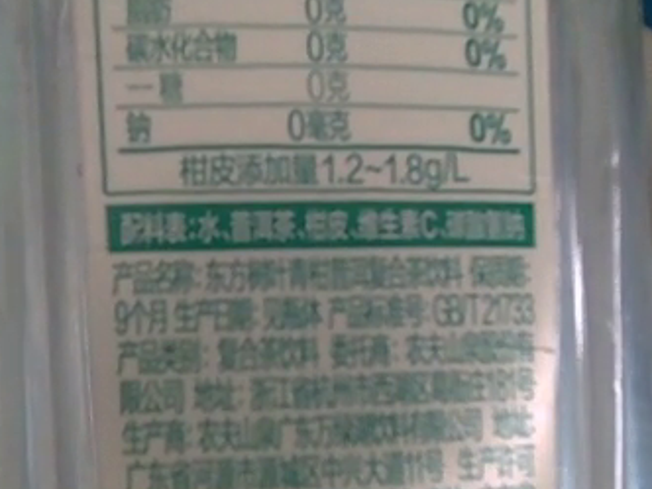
(1) Camera distance of the spot at (x=34, y=403) (centimeters)? Use a full sentence.
Solution: The distance between the lens and the spot at (x=34, y=403) is 5.6 cm.
(2) please estimate depth for the spot at (x=362, y=427)
Answer in centimeters. Use a full sentence.
Solution: In camera coordinates, the spot at (x=362, y=427) has a depth of 5.9 cm.
(3) How far do you reckon the spot at (x=34, y=403) is from the spot at (x=433, y=81) (centimeters)? Use a full sentence.
Solution: The actual distance between the spot at (x=34, y=403) and the spot at (x=433, y=81) is close to 4.0 cm.
(4) depth of the spot at (x=458, y=488)
Answer in centimeters. Use a full sentence.
Solution: The distance from the camera to the spot at (x=458, y=488) is 6.0 cm.
